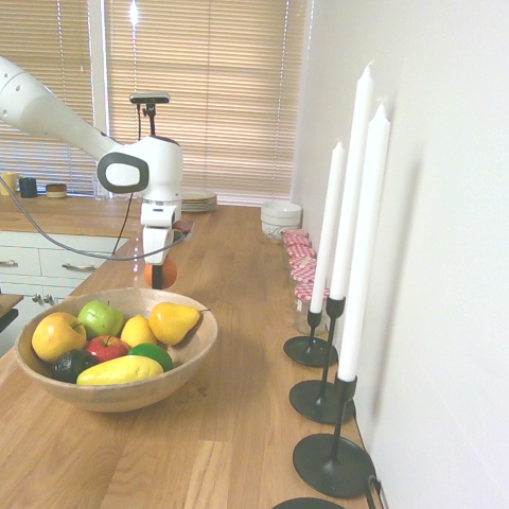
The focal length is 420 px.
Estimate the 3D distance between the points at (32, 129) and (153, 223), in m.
0.311
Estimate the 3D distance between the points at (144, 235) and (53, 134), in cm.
30.7
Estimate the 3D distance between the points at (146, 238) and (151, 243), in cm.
1.4
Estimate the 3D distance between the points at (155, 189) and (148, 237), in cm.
10.5
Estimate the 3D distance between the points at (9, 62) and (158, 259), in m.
0.481
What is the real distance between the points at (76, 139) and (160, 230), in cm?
30.3
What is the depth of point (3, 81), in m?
0.787
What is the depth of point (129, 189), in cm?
85.7
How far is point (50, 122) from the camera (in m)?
0.855
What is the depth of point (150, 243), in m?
0.842
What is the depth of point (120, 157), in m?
0.837
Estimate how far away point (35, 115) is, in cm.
81.9
